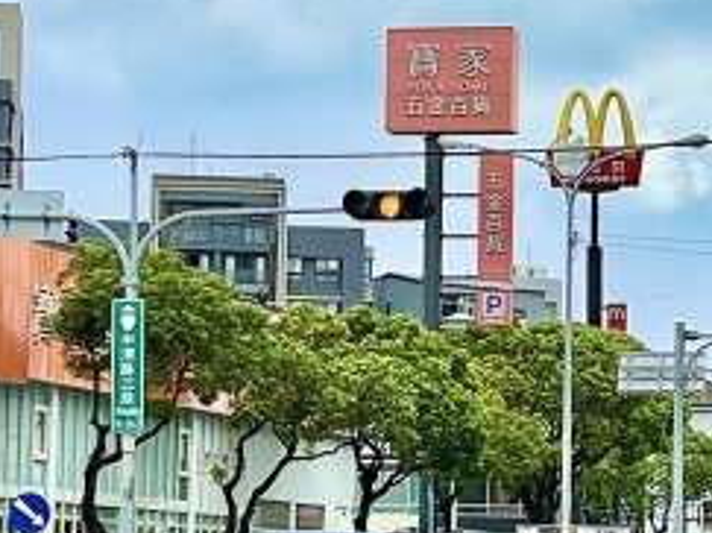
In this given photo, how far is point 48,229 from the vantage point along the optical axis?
39303mm

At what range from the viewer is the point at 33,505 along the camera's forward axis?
3587 centimetres

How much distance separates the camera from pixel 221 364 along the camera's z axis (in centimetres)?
6515

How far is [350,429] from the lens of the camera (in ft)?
246

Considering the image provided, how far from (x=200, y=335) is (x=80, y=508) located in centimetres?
985

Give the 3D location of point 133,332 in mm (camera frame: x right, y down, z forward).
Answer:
(-3302, 980, 40985)

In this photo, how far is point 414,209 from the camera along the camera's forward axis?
35339 mm

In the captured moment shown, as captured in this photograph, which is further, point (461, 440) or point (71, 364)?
point (461, 440)

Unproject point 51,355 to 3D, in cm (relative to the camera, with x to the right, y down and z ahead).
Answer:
(-746, 219, 6781)

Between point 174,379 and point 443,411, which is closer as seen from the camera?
point 174,379

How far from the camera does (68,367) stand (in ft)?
213

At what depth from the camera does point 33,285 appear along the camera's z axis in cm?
6683

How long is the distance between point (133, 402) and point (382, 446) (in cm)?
3723

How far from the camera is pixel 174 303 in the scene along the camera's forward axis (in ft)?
210

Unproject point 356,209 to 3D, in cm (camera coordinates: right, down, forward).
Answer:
(0, -74, 3576)

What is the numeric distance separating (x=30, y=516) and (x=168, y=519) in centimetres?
4440

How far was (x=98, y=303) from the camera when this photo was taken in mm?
63262

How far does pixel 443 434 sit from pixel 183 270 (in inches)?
623

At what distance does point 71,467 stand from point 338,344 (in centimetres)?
966

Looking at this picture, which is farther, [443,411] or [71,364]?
[443,411]

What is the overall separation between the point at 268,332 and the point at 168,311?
575 cm
